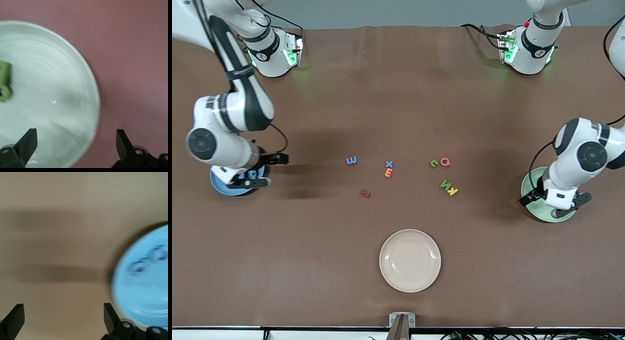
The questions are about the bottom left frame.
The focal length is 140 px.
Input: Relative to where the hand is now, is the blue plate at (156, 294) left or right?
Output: Right
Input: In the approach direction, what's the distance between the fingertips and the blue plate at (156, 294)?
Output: 7.8 cm
